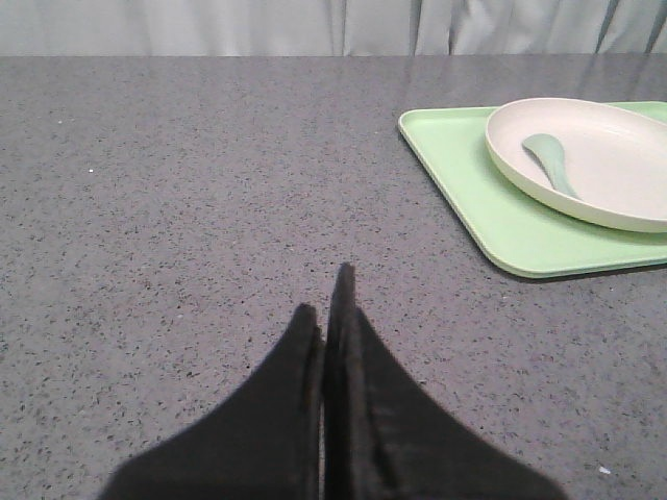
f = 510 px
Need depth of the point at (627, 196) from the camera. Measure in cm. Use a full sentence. The camera is separated from the point at (627, 196) by 47.9 cm.
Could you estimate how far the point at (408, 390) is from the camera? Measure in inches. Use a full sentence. The range from the camera to the point at (408, 390) is 3.3 in.
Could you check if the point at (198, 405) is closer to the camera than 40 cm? Yes
